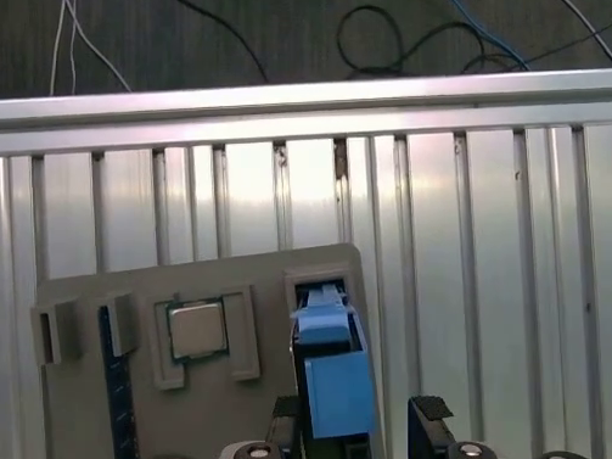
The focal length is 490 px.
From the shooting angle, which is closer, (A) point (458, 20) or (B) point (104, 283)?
(B) point (104, 283)

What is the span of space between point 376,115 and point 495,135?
0.266 ft

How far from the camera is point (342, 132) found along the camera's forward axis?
31.9 cm

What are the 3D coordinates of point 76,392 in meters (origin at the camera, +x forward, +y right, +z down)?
(0.312, -0.147, 0.104)

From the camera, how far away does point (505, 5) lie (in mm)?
1165

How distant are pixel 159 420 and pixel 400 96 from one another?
0.261m

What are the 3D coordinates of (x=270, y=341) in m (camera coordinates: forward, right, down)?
(0.306, -0.022, 0.071)

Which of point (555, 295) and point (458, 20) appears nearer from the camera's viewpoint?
point (555, 295)

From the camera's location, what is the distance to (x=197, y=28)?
1.182m

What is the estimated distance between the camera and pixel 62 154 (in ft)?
1.068

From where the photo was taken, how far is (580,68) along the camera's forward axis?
116.3 cm

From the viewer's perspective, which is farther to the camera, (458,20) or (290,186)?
(458,20)

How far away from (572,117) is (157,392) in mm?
326

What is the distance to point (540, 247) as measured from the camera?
31.5 centimetres

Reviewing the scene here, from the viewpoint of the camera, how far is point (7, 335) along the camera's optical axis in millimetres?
322

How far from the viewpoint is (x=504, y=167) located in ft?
1.040

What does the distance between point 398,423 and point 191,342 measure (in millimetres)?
144

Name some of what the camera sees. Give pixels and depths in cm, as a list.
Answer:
- small square silver chip [196, 331]: 30.0 cm
